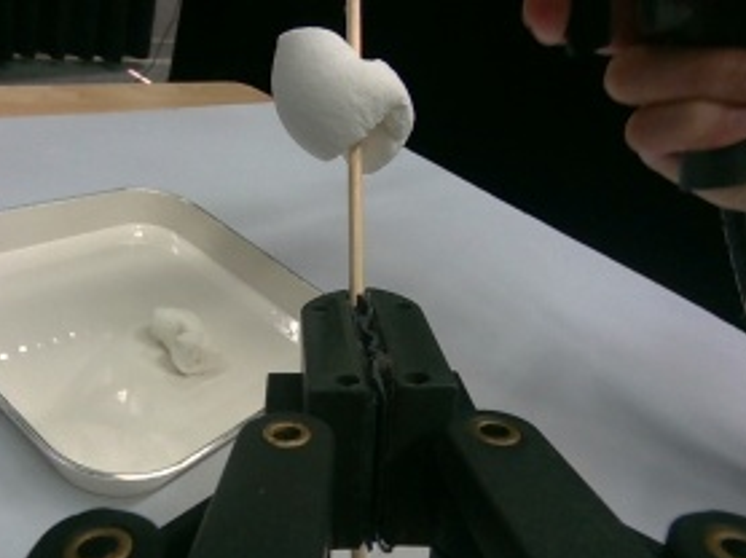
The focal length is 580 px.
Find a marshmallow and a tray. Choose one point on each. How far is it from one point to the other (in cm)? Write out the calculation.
Marshmallow: at (175, 328), depth ≈ 24.8 cm
Tray: at (33, 285), depth ≈ 25.0 cm
Offset across the image ≈ 6.5 cm
Depth offset = 25.0 − 24.8 = 0.2 cm
Straight-line distance = √(offset across the image² + depth offset²) = √(6.5² + 0.2²) = 6.5 cm
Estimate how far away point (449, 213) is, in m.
0.47
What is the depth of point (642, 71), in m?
0.20
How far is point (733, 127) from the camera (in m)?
0.20
